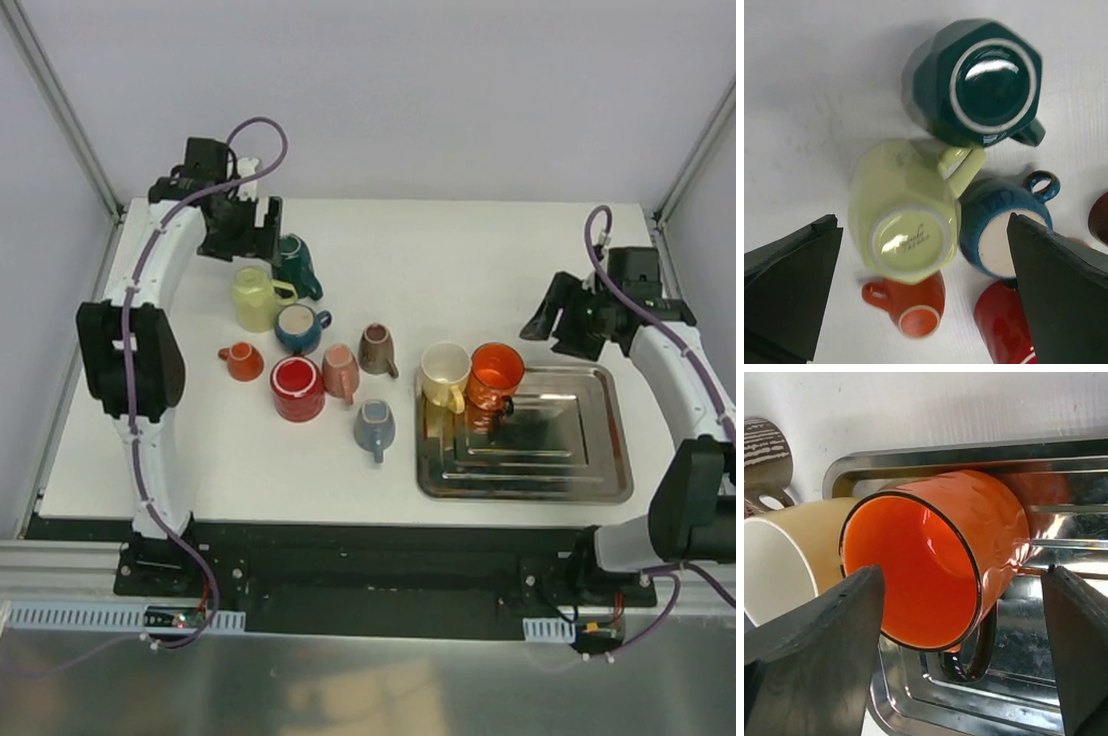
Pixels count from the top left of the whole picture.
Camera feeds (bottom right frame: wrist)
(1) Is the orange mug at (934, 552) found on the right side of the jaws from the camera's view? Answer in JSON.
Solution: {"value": false}
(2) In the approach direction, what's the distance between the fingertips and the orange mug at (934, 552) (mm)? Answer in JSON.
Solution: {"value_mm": 93}
